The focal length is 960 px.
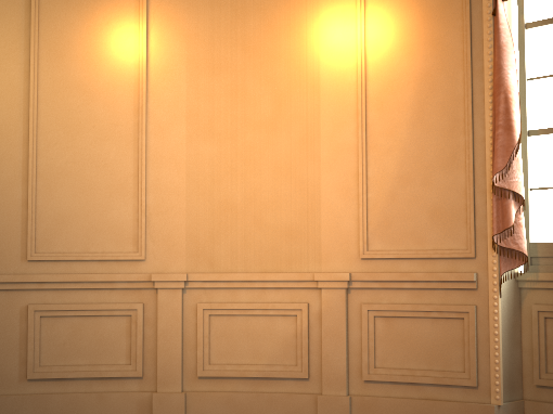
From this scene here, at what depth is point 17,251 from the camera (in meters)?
5.84

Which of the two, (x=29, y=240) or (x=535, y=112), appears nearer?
(x=535, y=112)

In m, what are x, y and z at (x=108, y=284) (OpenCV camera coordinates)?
(-1.02, 0.47, 5.89)

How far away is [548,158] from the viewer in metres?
5.36

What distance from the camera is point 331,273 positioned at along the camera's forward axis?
5.65m

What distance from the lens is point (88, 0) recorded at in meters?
6.00

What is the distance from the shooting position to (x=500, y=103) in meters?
5.14

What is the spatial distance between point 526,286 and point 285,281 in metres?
1.41

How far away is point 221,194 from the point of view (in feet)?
19.4

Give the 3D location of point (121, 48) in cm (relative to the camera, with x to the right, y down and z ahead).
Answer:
(-96, -99, 600)

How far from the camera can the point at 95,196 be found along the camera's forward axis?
5936 millimetres

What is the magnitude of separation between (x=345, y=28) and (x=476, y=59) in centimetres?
85

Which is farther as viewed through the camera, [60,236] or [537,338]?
[60,236]

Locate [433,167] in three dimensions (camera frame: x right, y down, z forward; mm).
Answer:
(900, -228, 5504)

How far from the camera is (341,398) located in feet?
18.4

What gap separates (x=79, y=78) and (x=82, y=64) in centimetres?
9

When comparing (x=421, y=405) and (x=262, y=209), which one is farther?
(x=262, y=209)

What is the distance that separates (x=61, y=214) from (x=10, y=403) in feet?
3.82

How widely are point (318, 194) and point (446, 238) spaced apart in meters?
0.83

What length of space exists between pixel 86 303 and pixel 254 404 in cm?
119

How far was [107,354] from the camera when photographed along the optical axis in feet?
19.3
